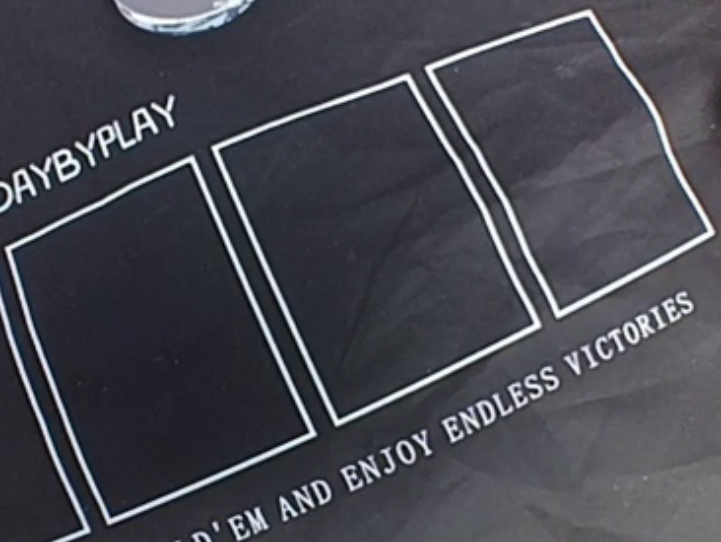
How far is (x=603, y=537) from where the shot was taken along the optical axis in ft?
0.631

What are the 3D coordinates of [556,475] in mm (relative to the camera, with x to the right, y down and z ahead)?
(61, 63, 196)

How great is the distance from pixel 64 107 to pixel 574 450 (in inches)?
7.98

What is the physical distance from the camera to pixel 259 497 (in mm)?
188

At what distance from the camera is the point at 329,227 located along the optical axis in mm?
208

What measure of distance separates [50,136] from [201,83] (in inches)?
2.17

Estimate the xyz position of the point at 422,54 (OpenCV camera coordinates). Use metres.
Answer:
(0.021, -0.075, 0.223)

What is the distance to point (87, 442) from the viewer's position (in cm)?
18.8

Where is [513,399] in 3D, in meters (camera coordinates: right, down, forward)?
(0.047, 0.039, 0.200)

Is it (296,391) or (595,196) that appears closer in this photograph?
(296,391)

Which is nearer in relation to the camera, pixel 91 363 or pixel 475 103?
pixel 91 363

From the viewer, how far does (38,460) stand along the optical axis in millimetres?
185

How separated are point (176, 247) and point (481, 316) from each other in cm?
9.7

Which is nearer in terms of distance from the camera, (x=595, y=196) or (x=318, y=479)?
(x=318, y=479)

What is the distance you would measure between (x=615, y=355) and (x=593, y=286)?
0.023 metres

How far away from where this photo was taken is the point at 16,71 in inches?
8.37

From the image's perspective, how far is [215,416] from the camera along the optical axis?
193 mm

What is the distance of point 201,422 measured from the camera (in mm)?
192

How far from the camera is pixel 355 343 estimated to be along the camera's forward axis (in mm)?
200

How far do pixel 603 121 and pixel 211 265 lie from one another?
142 millimetres

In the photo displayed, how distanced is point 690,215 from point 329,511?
15.8 centimetres
